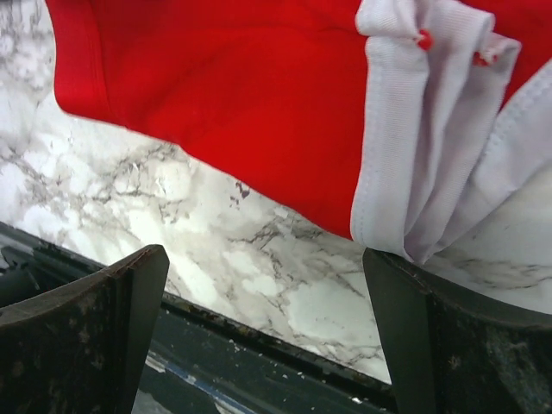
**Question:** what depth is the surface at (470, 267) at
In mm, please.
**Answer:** 130 mm

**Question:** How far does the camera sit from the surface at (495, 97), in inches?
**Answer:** 4.1 in

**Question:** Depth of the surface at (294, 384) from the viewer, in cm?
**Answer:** 21.5 cm

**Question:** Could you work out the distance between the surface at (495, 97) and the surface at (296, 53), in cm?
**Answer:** 7.5 cm

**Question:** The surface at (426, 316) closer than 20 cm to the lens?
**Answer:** yes

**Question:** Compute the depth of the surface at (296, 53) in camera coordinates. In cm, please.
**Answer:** 13.7 cm

